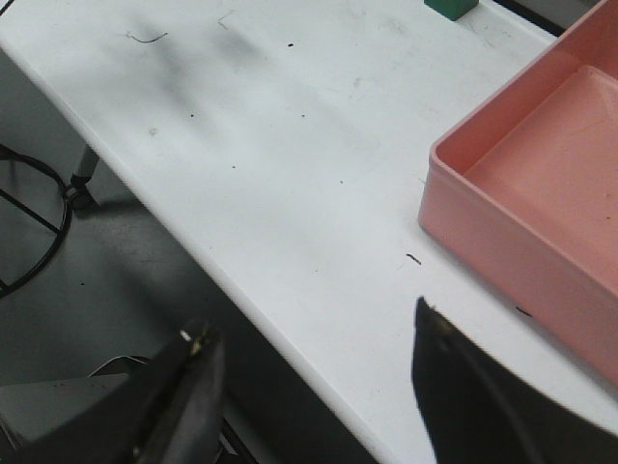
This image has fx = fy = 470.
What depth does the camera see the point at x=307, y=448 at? ~1.011 m
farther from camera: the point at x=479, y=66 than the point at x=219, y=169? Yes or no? yes
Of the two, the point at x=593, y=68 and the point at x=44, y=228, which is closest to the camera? the point at x=593, y=68
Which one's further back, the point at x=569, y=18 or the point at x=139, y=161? the point at x=569, y=18
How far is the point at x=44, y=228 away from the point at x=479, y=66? ~1.156 m
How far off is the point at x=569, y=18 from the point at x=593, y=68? ~0.067 m
